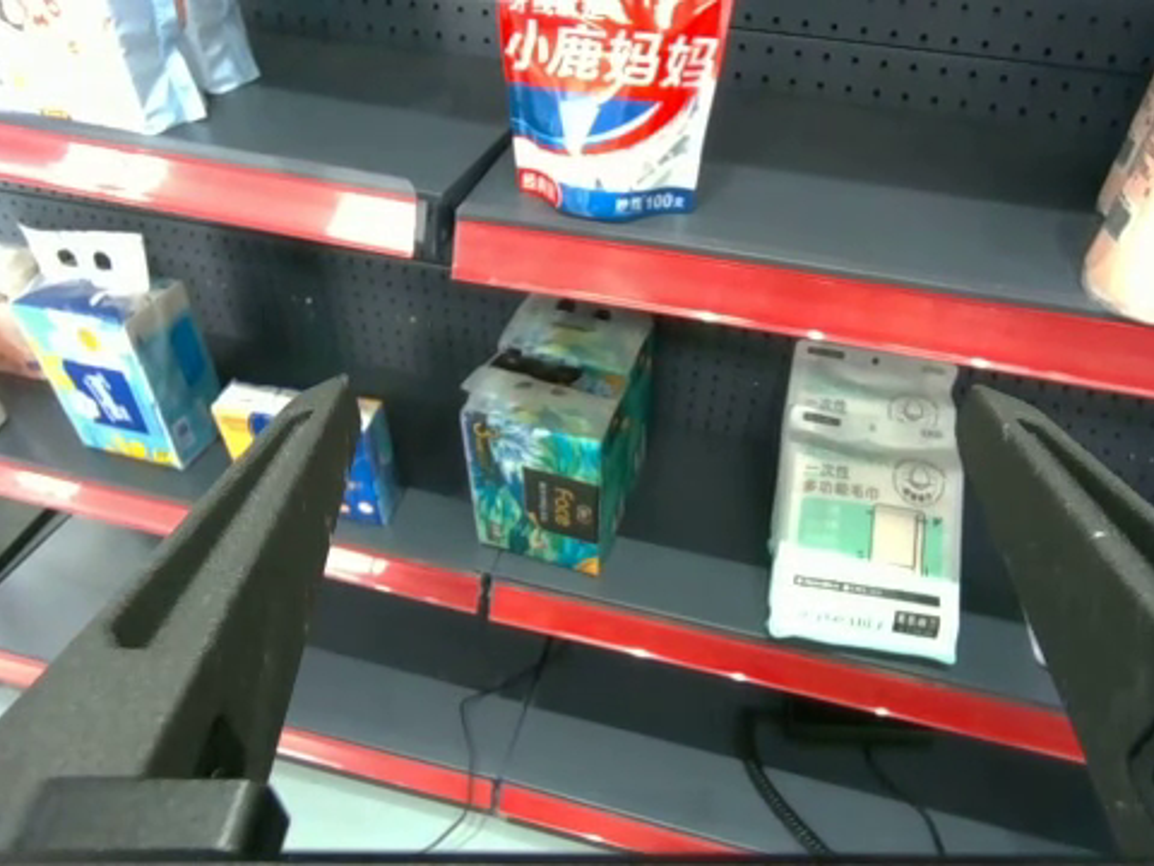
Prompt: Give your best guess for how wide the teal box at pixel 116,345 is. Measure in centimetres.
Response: 15.0

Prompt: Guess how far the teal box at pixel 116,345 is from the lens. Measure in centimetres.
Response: 74.5

